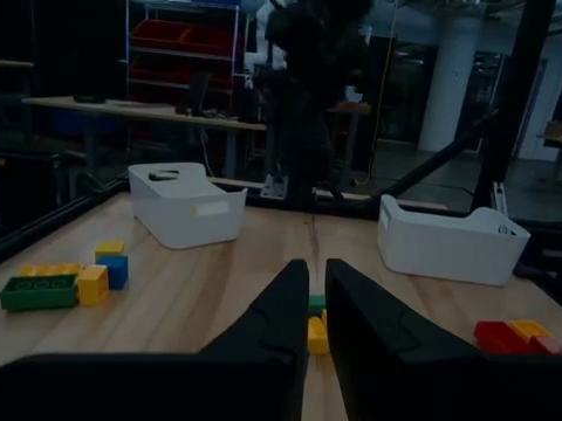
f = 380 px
> Suppose the red block at column 545, row 345 got nudged directly toward the blue cube at column 115, row 262. Would it move to the right or left in the image?
left
> Moving the blue cube at column 115, row 262 which way, left or right, would make it more off-centre in the picture?
left
> Which way in the image should the red block at column 545, row 345 be dragged so it ends up nearer the green block at column 32, row 292, left or right?
left
> If the photo is revealed on screen with a downward wipe, which of the red block at column 545, row 345 or the blue cube at column 115, row 262 shows up first?
the blue cube
